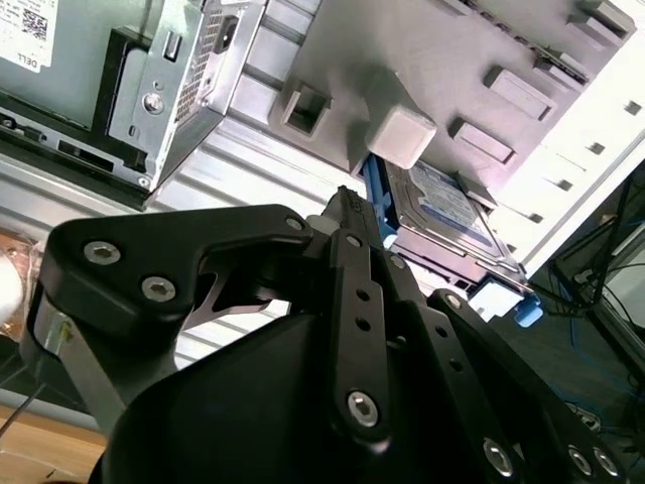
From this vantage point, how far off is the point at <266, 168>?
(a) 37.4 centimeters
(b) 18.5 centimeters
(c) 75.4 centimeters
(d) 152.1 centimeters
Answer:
(a)
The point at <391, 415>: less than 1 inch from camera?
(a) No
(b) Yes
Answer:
(a)
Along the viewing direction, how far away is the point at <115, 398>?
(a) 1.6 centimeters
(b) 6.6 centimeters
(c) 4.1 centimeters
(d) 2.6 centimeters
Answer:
(b)
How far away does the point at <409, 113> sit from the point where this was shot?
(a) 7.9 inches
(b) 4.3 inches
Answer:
(a)
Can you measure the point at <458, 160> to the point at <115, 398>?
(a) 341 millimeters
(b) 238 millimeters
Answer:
(a)
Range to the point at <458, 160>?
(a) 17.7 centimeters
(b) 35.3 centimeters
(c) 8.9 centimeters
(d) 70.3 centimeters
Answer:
(b)
